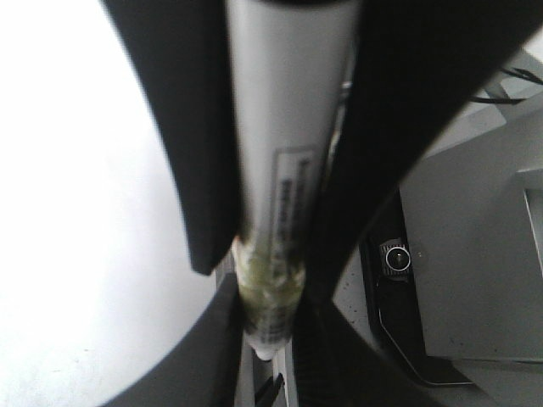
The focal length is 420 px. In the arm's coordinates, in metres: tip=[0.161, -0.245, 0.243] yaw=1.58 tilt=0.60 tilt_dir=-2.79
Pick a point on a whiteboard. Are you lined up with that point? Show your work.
Whiteboard: at (86, 212)
Spot straight below the gripper: (270, 305)
Gap right in the picture ≈ -0.111 m
Gap up in the picture ≈ 0.037 m
Picture right, in the arm's axes = (cos(yaw), sin(yaw)) = (cos(1.58), sin(1.58)) = (-0.009, 1.000)
Picture up, in the arm's axes = (-sin(yaw), cos(yaw)) = (-1.000, -0.009)
Move = gap right * picture right + gap up * picture up = -0.111 * (-0.009, 1.000) + 0.037 * (-1.000, -0.009) = (-0.036, -0.111) m
Goal = tip + move = (0.161, -0.245) + (-0.036, -0.111) = (0.125, -0.356) m
Length of the move = sqrt((-0.036)^2 + (-0.111)^2) = 0.117 m
Lined up (within 0.02 m)? 0.117 >= 0.02, so no
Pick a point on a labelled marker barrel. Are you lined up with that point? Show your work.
Labelled marker barrel: at (284, 153)
Spot straight below the gripper: (270, 305)
Gap right in the picture ≈ 0.013 m
Gap up in the picture ≈ 0.027 m
Picture right, in the arm's axes = (cos(yaw), sin(yaw)) = (cos(1.58), sin(1.58)) = (-0.009, 1.000)
Picture up, in the arm's axes = (-sin(yaw), cos(yaw)) = (-1.000, -0.009)
Move = gap right * picture right + gap up * picture up = 0.013 * (-0.009, 1.000) + 0.027 * (-1.000, -0.009) = (-0.027, 0.013) m
Goal = tip + move = (0.161, -0.245) + (-0.027, 0.013) = (0.134, -0.232) m
Length of the move = sqrt((-0.027)^2 + 0.013^2) = 0.030 m
Lined up (within 0.02 m)? 0.030 >= 0.02, so no
